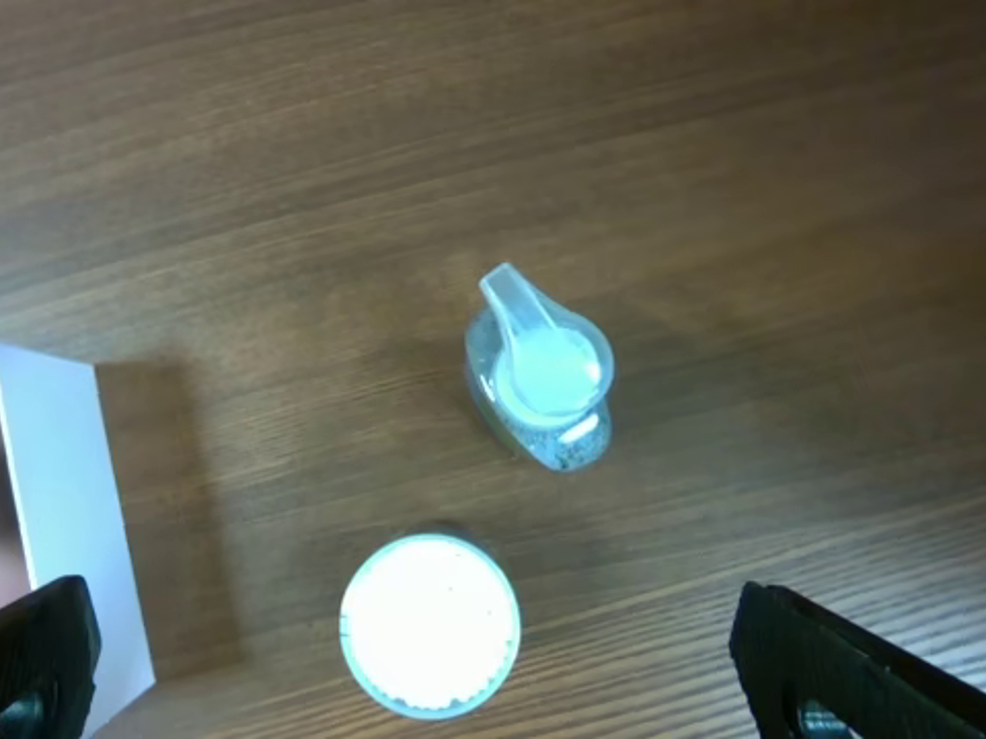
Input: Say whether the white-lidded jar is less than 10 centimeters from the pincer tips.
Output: no
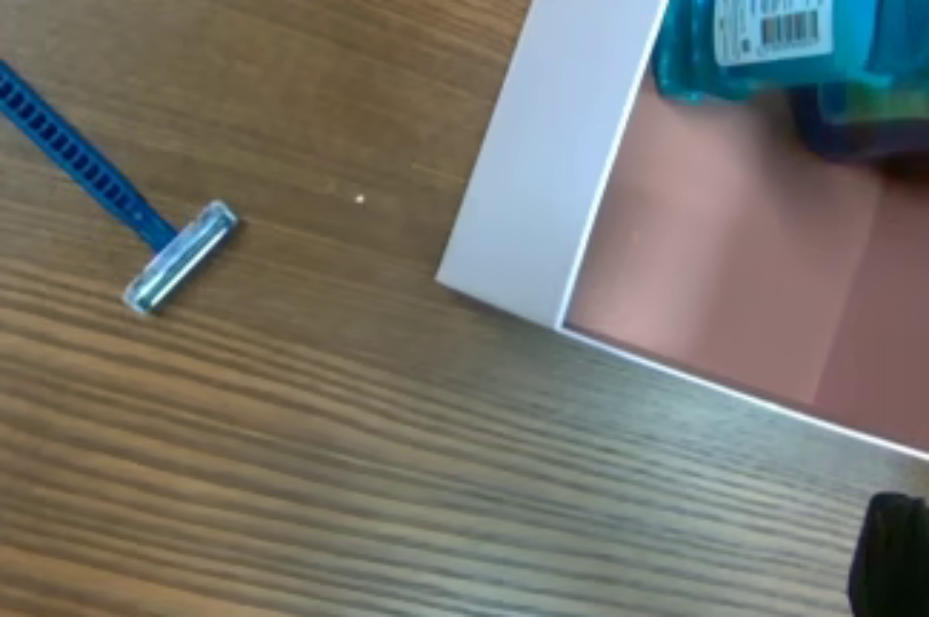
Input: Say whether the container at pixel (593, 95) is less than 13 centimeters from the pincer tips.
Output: no
